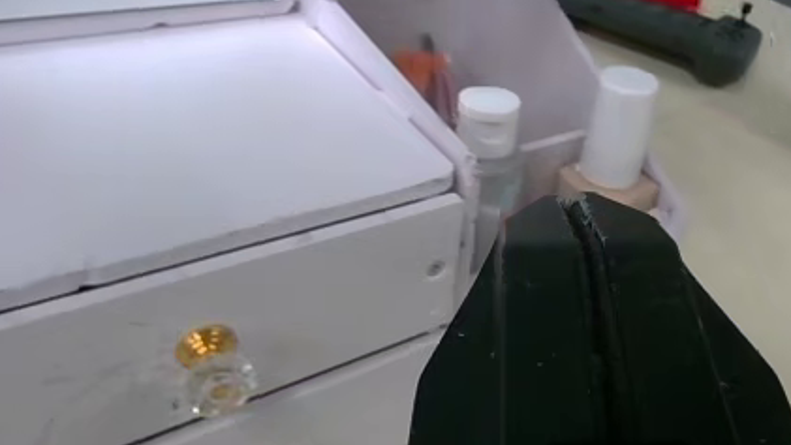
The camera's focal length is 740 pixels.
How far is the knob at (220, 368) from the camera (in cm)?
17.9
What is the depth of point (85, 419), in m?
0.176
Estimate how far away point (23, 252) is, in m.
0.163
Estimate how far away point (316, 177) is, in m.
0.203
